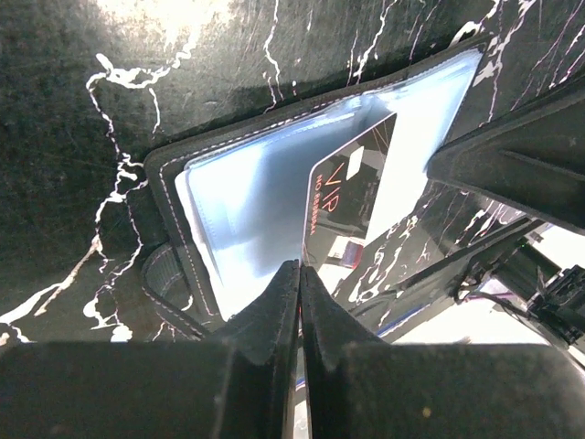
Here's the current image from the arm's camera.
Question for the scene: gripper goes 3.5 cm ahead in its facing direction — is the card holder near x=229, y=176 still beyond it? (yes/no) No
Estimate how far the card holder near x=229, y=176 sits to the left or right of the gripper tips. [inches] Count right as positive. -1
